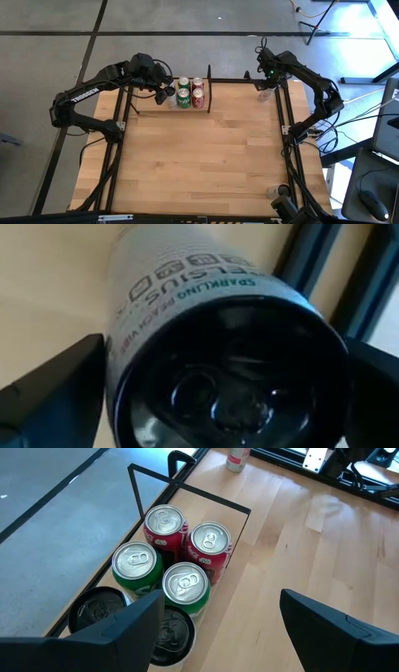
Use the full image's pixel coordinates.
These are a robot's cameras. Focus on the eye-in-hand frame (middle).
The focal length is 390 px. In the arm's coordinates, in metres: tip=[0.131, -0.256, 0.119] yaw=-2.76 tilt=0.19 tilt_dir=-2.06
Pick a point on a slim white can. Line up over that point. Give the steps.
Slim white can: at (204, 296)
Spot straight below the gripper: (210, 355)
Gap right in the picture ≈ -0.008 m
Gap up in the picture ≈ 0.023 m
Picture right, in the arm's axes = (cos(yaw), sin(yaw)) = (cos(-2.76), sin(-2.76)) = (-0.928, -0.372)
Picture up, in the arm's axes = (-sin(yaw), cos(yaw)) = (0.372, -0.928)
Move = gap right · picture right + gap up · picture up = -0.008 · (-0.928, -0.372) + 0.023 · (0.372, -0.928) = (0.016, -0.018) m
Target = tip + move = (0.131, -0.256) + (0.016, -0.018) = (0.147, -0.274) m
Length of the move = √(0.016² + (-0.018)²) = 0.024 m
Lined up before moving (within 0.02 m)? 0.024 ≥ 0.02, so no
